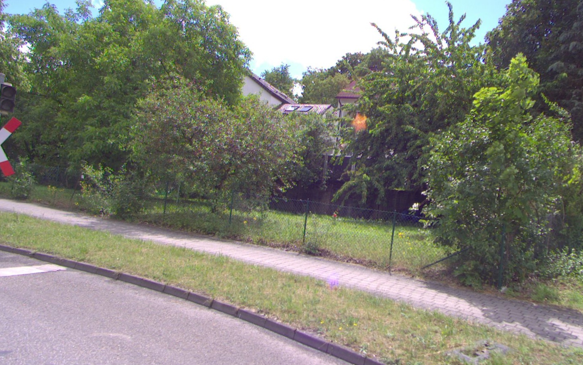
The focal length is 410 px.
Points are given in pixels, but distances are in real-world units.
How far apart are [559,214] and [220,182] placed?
31.6 ft

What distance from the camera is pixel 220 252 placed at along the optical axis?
9060 mm

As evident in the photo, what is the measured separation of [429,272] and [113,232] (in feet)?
23.9

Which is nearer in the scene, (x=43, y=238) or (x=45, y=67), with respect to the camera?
(x=43, y=238)

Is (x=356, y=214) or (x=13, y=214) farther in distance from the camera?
(x=356, y=214)

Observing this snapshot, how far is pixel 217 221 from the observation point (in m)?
12.1

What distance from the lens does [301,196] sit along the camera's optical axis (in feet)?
87.1

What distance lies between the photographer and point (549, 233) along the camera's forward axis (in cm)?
958

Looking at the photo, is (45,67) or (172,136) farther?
(45,67)

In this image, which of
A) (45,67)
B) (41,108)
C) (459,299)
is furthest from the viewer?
(41,108)

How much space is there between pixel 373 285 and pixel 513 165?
372 cm

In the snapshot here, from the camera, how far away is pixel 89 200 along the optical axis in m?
13.9

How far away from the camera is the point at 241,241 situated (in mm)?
11207

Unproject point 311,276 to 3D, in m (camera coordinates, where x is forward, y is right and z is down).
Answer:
(6.98, 0.36, 1.57)

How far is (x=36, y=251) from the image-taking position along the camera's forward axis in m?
7.70

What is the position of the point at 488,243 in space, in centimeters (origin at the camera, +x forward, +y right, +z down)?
(766, 389, 115)

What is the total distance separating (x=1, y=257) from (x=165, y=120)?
5.67 meters

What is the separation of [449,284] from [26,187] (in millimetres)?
14697

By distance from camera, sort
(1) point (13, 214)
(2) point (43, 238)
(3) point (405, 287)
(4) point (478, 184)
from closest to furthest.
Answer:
(3) point (405, 287)
(4) point (478, 184)
(2) point (43, 238)
(1) point (13, 214)

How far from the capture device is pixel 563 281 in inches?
325

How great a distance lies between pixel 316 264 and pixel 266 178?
19.7ft

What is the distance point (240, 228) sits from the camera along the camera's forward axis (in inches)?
458

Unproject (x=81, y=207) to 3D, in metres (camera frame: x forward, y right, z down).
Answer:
(14.10, -6.85, 0.82)
